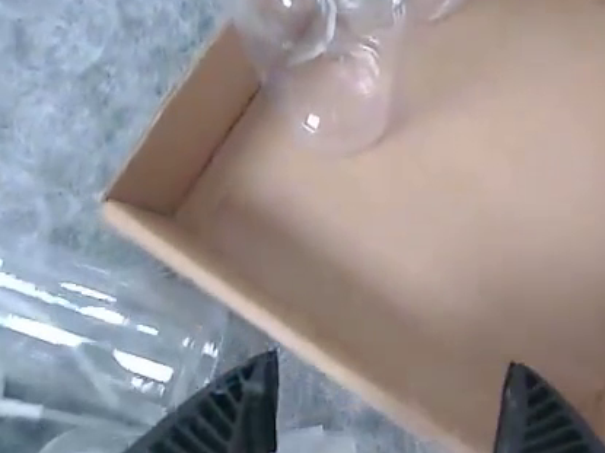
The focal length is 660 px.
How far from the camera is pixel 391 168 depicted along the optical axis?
236 millimetres

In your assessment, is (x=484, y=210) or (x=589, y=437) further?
(x=484, y=210)

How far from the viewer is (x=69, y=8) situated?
0.857 feet

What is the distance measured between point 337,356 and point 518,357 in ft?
0.249

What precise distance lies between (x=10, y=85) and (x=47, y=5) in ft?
0.111

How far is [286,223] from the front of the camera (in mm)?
234

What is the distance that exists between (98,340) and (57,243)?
0.038m

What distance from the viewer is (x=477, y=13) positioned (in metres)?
0.242

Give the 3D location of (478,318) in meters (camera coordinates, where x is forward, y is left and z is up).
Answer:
(0.223, -0.061, -0.032)

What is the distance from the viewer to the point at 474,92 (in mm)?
238

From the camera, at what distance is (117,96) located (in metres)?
0.252

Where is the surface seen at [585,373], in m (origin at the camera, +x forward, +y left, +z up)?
(0.216, -0.097, -0.050)

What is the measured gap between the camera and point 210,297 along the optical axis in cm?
23.0

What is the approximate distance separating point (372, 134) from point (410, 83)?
26mm

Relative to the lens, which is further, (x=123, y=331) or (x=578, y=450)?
(x=123, y=331)

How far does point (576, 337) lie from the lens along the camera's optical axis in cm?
21.9

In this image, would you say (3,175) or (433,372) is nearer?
(433,372)
